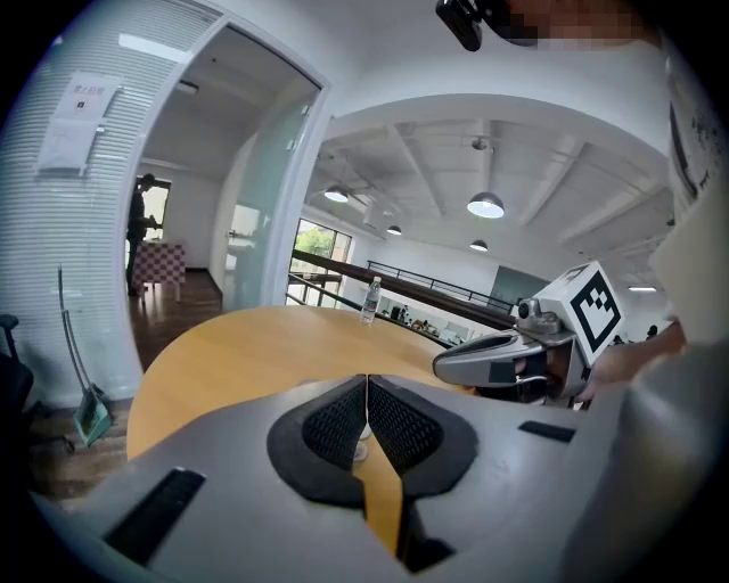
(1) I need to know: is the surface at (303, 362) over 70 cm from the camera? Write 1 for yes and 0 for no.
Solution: 0
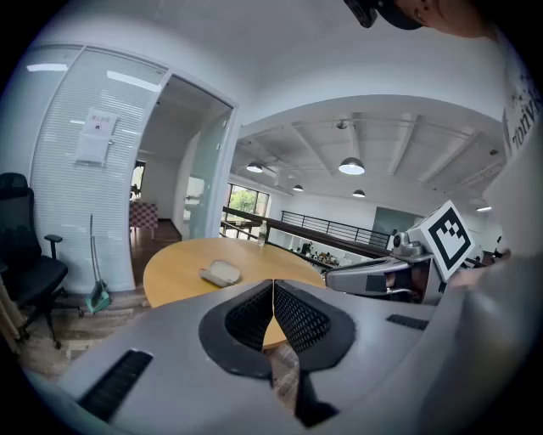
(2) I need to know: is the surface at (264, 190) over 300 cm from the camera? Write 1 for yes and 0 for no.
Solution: 1
